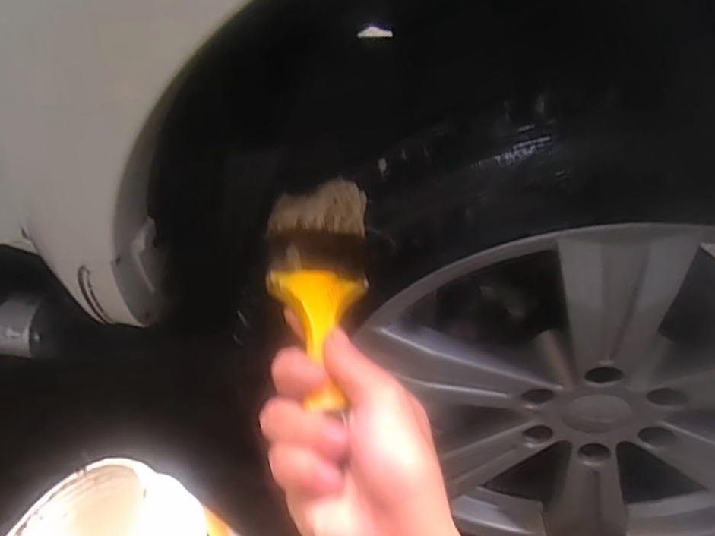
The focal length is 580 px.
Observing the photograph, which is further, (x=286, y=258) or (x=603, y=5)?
(x=603, y=5)

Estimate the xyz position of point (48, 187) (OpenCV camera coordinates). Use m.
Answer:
(-0.246, -0.064, 0.477)

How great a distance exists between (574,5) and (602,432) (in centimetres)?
47.0

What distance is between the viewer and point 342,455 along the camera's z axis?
27.6 centimetres

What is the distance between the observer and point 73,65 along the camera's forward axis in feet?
1.38

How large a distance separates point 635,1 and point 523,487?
0.92 m

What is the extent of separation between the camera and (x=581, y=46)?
2.099ft

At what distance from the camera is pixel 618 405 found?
0.57 metres

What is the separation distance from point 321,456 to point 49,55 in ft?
1.10

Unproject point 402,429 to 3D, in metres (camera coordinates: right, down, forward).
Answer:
(0.021, 0.075, 0.268)

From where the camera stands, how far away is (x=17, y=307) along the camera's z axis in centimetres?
67.3

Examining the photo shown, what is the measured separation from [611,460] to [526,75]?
464 millimetres

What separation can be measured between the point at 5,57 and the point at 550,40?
54.4 centimetres

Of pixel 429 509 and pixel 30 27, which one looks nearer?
pixel 429 509

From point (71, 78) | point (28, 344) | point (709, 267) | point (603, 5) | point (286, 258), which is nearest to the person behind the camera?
point (286, 258)

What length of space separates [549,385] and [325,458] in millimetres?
338

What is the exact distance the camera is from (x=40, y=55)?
1.342 ft

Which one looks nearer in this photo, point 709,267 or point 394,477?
point 394,477

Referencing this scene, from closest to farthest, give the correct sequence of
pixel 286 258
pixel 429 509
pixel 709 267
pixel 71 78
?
pixel 429 509 → pixel 286 258 → pixel 71 78 → pixel 709 267

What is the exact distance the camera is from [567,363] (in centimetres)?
54.3

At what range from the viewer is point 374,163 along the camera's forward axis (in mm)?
389

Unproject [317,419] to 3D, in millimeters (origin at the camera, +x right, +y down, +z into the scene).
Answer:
(-19, 74, 282)

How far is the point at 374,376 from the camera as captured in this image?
287 millimetres
